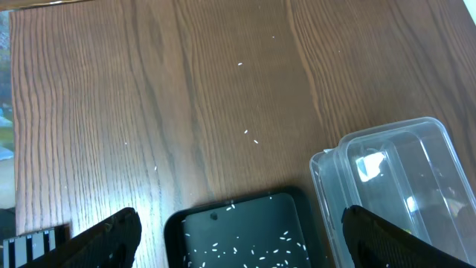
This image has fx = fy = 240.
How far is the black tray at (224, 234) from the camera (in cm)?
32.6
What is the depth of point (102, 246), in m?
0.074
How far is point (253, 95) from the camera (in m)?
0.375
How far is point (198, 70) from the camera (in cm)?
37.8
